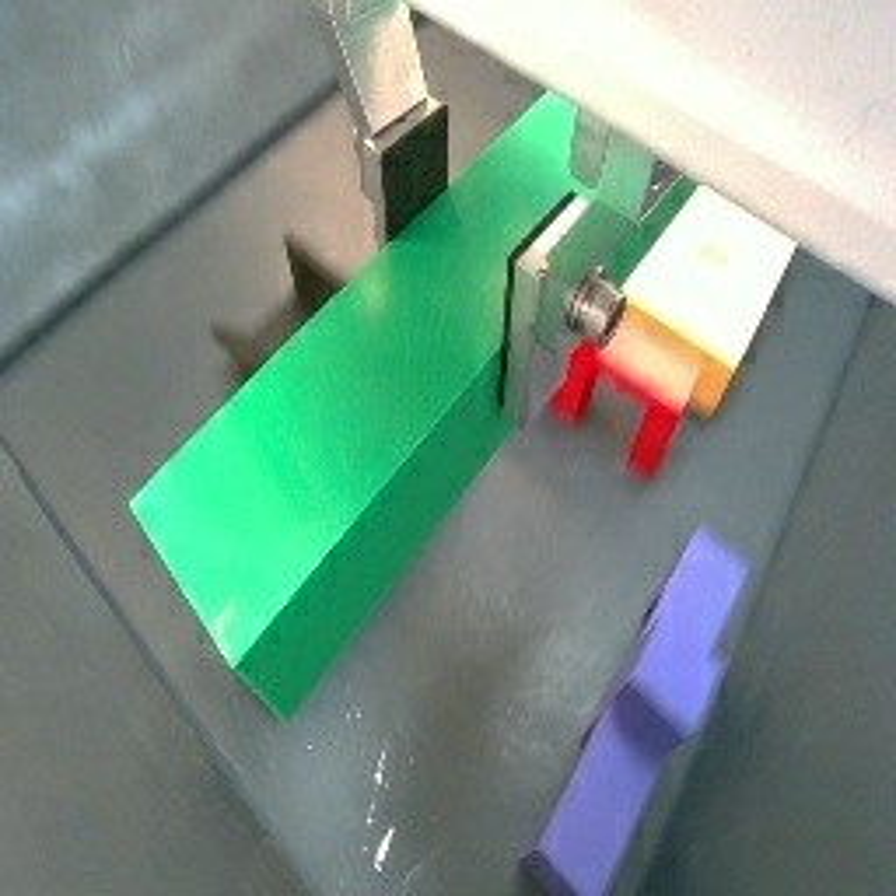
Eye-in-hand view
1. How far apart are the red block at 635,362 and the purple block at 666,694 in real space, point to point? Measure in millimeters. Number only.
173
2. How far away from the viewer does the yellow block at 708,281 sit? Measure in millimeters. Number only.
401
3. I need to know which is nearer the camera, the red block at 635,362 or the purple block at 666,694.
purple block
